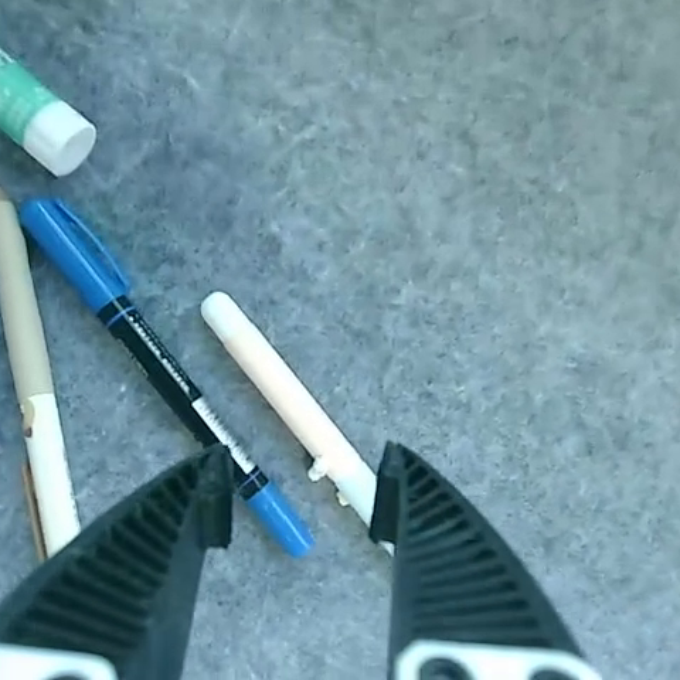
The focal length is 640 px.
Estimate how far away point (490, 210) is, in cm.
22.6
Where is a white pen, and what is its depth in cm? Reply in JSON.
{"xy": [336, 459], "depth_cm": 20.1}
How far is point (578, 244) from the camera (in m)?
0.229
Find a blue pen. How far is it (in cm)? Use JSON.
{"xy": [71, 247], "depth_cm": 20.1}
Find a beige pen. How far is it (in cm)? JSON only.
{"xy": [24, 333], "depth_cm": 19.8}
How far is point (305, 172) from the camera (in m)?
0.220
